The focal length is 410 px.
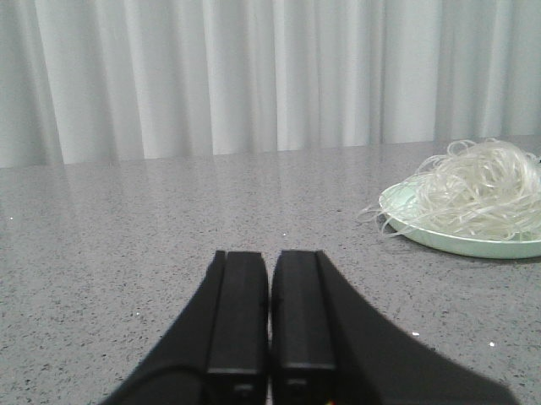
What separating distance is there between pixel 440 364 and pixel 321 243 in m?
0.331

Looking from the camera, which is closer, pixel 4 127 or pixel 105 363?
pixel 105 363

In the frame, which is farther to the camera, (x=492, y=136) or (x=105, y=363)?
(x=492, y=136)

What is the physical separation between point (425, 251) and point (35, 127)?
0.748 meters

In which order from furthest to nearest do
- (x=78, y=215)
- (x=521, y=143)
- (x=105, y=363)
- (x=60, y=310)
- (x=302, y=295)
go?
(x=521, y=143)
(x=78, y=215)
(x=60, y=310)
(x=105, y=363)
(x=302, y=295)

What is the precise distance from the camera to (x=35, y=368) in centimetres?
25.4

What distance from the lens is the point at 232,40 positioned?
2.465ft

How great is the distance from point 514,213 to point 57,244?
43.4 centimetres

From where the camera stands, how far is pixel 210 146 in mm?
806

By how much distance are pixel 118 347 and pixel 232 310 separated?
21.7cm

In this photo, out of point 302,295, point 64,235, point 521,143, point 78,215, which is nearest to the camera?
point 302,295

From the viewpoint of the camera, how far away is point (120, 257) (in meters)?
0.394

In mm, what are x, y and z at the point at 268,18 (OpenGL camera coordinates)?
(-5, 293, -740)

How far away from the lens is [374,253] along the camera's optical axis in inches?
14.64

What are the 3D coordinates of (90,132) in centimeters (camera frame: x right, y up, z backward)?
(-34.4, 9.7, -79.2)

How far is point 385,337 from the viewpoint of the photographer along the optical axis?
76 millimetres

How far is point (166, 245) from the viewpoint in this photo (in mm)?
415

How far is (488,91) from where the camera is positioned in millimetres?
789

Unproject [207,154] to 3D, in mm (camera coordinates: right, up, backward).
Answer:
(-125, 57, -811)

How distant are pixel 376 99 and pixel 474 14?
22.5 cm

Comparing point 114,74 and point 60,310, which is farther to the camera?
point 114,74

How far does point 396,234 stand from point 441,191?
57 millimetres

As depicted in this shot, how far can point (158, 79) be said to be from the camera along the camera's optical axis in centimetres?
76.4
